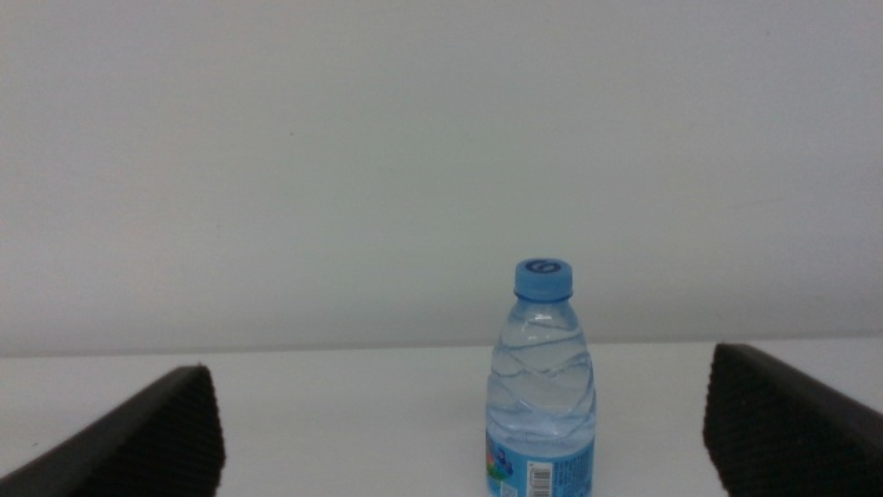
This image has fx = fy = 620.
### On screen, must the blue cap near (544, 275) move down or up to reach the bottle?
A: up
B: down
B

### quick one: gripper goes right, does it move toward the blue cap near (544, 275)?
A: No
B: Yes
B

### Is the bottle right or left of the gripper's fingertips from this viewpoint?
A: left
B: right
B

### With a forward move of 10 inches, do the fingertips end up short of where they'd be level with the bottle?
A: No
B: Yes
A

